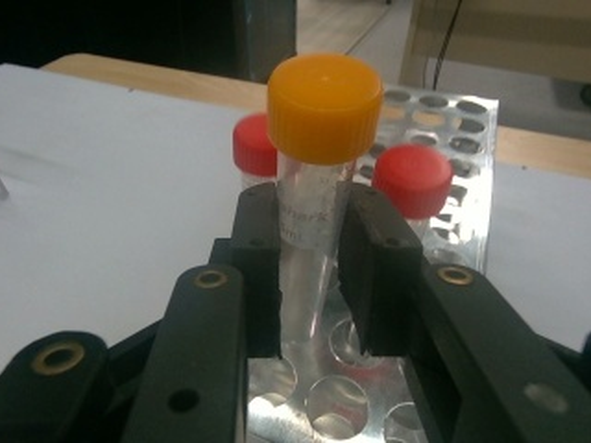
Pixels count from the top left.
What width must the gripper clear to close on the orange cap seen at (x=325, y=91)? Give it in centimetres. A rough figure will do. 2 centimetres
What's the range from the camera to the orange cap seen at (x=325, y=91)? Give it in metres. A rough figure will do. 0.06 metres
